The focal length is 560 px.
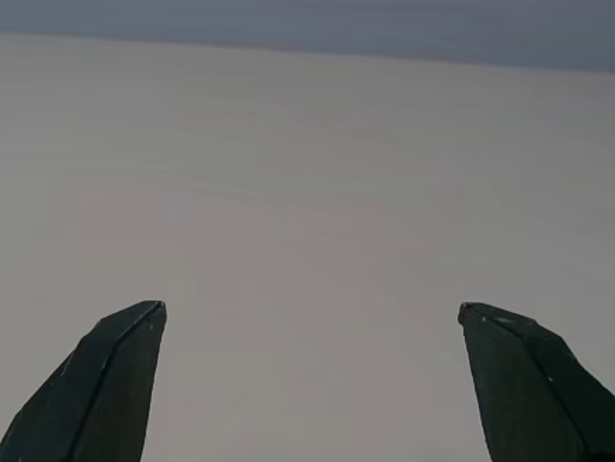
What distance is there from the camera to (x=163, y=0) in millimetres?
797

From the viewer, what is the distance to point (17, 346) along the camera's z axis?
10.56 inches

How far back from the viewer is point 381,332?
31.2 centimetres

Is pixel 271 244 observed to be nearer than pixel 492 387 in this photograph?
No

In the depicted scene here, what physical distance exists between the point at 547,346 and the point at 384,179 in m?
0.403

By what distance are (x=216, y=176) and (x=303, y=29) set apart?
40.3 centimetres

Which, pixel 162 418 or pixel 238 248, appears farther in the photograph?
pixel 238 248

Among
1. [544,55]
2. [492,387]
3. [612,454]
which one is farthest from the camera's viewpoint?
[544,55]

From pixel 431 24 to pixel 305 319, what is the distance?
1.957 ft

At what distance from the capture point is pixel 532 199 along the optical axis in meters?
0.476

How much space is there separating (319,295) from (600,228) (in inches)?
9.25

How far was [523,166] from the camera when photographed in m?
0.533

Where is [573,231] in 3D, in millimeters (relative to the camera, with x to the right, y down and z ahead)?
(194, 1, 431)

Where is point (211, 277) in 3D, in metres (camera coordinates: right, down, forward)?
(-0.061, 0.029, 0.347)

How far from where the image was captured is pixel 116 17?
2.669 ft

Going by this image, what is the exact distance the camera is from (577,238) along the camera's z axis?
42.3 cm

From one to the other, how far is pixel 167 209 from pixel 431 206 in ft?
0.681

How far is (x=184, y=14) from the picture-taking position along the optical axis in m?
0.803

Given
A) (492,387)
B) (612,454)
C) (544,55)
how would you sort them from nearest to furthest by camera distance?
(612,454)
(492,387)
(544,55)

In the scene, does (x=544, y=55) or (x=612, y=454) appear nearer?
(x=612, y=454)

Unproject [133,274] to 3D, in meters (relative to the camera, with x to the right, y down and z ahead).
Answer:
(-0.109, 0.027, 0.341)

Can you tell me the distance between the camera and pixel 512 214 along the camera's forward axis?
1.480 ft

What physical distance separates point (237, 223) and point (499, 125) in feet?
1.155
